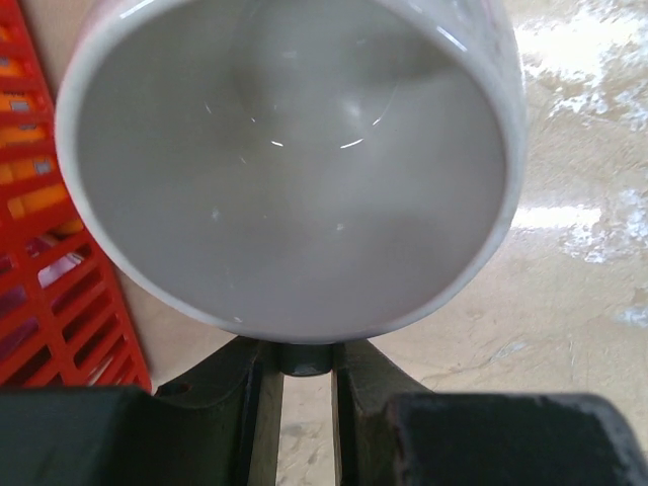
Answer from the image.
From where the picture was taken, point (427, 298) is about 96 mm away.
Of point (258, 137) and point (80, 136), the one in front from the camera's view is point (80, 136).
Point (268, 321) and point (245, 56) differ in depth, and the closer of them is point (268, 321).
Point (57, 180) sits 189 mm from the camera.
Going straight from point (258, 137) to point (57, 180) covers 120 mm.
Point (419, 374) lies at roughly 239 mm from the camera.
